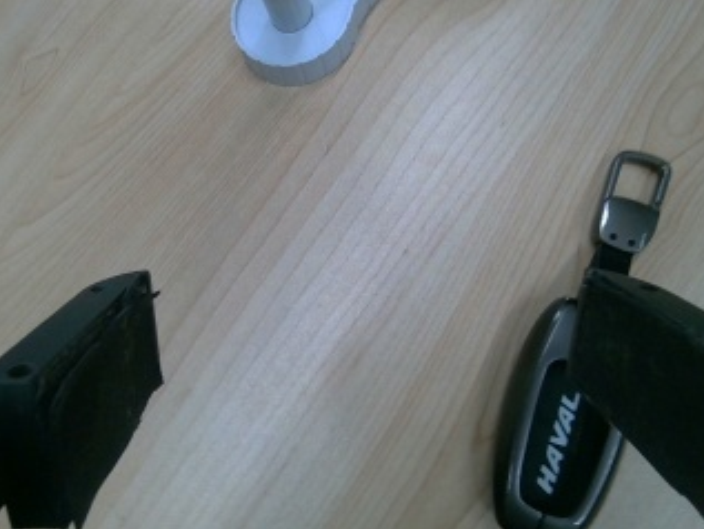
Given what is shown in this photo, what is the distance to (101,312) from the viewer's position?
0.07 m

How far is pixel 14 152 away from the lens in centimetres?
24.0

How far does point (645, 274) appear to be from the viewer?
0.20 metres

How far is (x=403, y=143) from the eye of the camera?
0.22m

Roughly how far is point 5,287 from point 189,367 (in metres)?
0.11

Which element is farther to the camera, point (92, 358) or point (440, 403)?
point (440, 403)

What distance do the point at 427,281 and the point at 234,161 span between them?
0.346 ft

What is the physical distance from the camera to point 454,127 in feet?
0.71

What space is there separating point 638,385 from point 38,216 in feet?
0.85

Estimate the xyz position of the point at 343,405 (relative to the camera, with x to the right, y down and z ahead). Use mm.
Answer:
(-4, 59, 201)

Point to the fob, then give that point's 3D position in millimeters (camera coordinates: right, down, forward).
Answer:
[551, 441], at (72, 64, 180)

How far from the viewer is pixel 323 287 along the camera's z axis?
211mm

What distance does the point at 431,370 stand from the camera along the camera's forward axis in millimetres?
200

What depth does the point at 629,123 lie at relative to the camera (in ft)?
0.69

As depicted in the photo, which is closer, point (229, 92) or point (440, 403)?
point (440, 403)

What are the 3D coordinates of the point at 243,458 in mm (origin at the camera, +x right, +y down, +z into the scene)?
(-46, 83, 201)

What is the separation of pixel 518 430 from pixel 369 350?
6.3 cm

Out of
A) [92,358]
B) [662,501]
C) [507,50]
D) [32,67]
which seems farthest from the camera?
[32,67]
